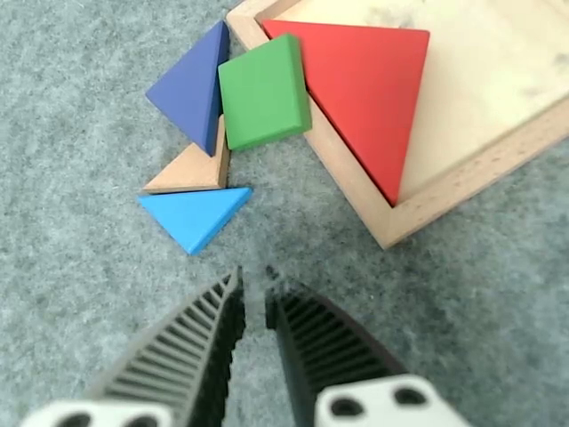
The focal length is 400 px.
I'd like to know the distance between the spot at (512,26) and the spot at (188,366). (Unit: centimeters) 16.4 centimeters
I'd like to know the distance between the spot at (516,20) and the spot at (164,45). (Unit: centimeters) 15.2 centimeters
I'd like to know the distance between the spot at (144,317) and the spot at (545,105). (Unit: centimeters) 17.1 centimeters
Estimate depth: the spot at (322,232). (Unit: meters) 0.154 meters
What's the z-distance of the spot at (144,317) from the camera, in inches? 6.5 inches
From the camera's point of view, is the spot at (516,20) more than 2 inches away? yes
